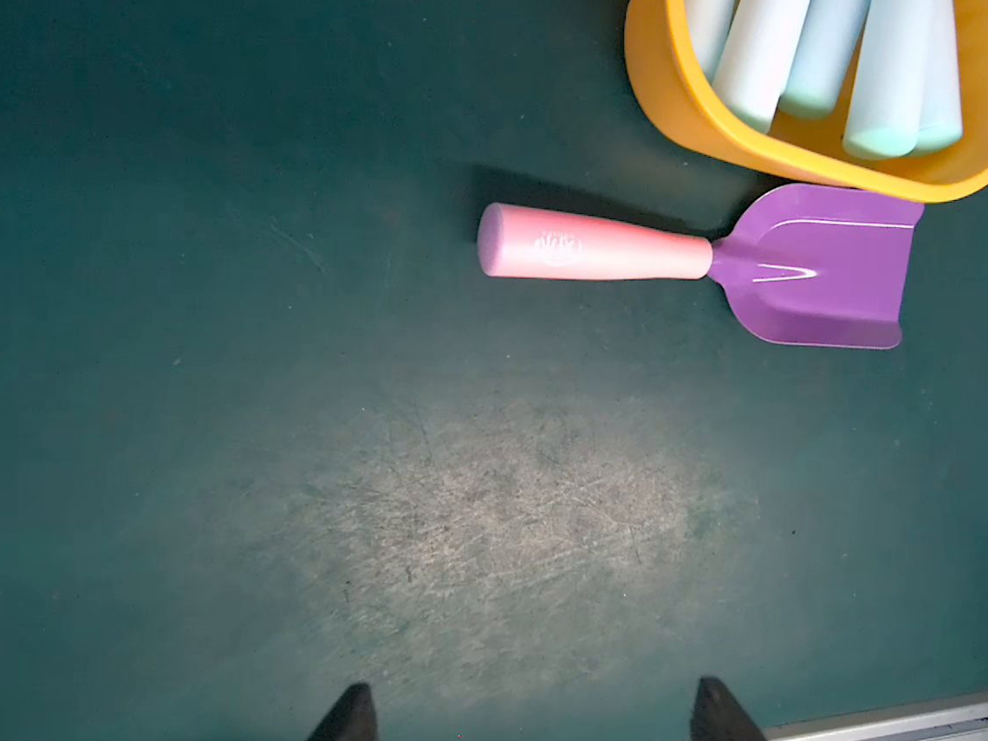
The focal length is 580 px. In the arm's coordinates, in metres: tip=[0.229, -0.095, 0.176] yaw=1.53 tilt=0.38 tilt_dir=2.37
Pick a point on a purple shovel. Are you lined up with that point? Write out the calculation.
Purple shovel: pixel (808, 267)
Spot straight below the gripper: (439, 392)
Offset right in the picture ≈ 0.172 m
Offset up in the picture ≈ 0.049 m
Picture right, in the arm's axes = (cos(yaw), sin(yaw)) = (cos(1.53), sin(1.53)) = (0.041, 0.999)
Picture up, in the arm's axes = (-sin(yaw), cos(yaw)) = (-0.999, 0.041)
Move = offset right × picture right + offset up × picture up = 0.172 × (0.041, 0.999) + 0.049 × (-0.999, 0.041) = (-0.042, 0.174) m
Target = tip + move = (0.229, -0.095) + (-0.042, 0.174) = (0.187, 0.079) m
Distance to move = √((-0.042)² + 0.174²) = 0.179 m
Lined up (within 0.02 m)? 0.179 ≥ 0.02, so no
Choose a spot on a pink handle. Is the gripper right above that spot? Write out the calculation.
Pink handle: pixel (530, 242)
Spot straight below the gripper: (439, 392)
Offset right in the picture ≈ 0.033 m
Offset up in the picture ≈ 0.061 m
Picture right, in the arm's axes = (cos(yaw), sin(yaw)) = (cos(1.53), sin(1.53)) = (0.041, 0.999)
Picture up, in the arm's axes = (-sin(yaw), cos(yaw)) = (-0.999, 0.041)
Move = offset right × picture right + offset up × picture up = 0.033 × (0.041, 0.999) + 0.061 × (-0.999, 0.041) = (-0.060, 0.035) m
Target = tip + move = (0.229, -0.095) + (-0.060, 0.035) = (0.169, -0.060) m
Distance to move = √((-0.060)² + 0.035²) = 0.069 m
Lined up (within 0.02 m)? 0.069 ≥ 0.02, so no
